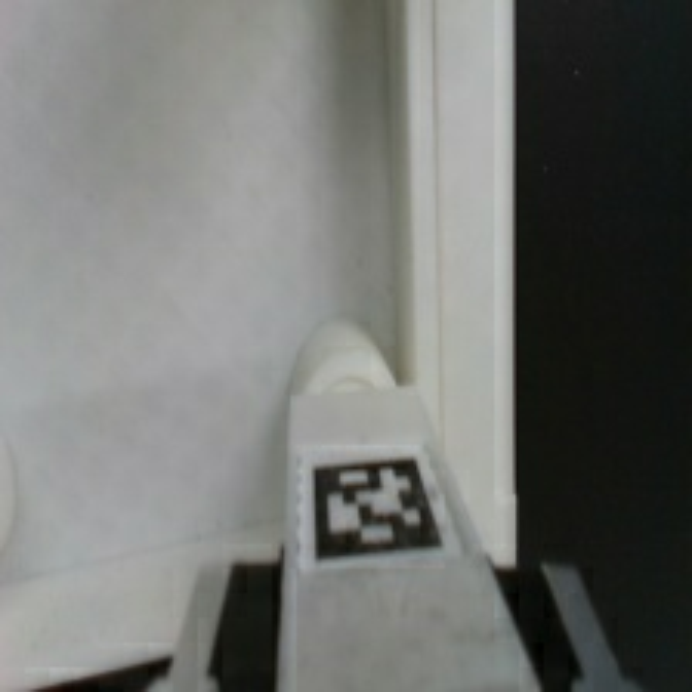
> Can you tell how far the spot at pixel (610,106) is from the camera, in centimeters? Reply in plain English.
The camera sees the spot at pixel (610,106) at a depth of 15.9 cm.
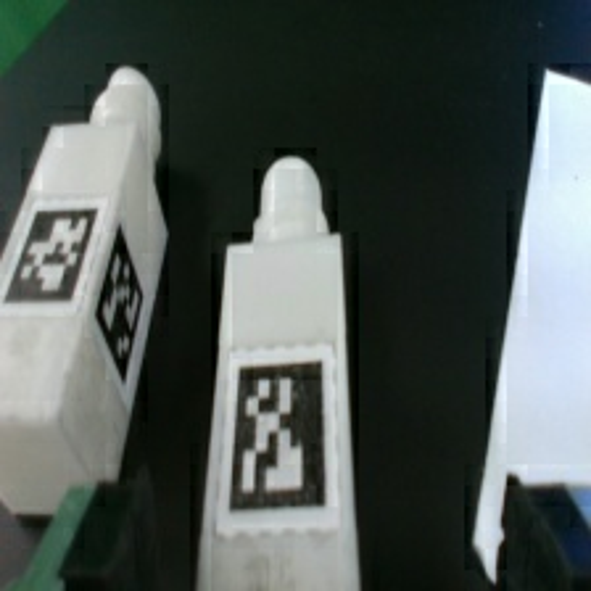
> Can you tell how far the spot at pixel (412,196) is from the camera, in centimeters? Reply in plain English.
The camera sees the spot at pixel (412,196) at a depth of 15.5 cm.
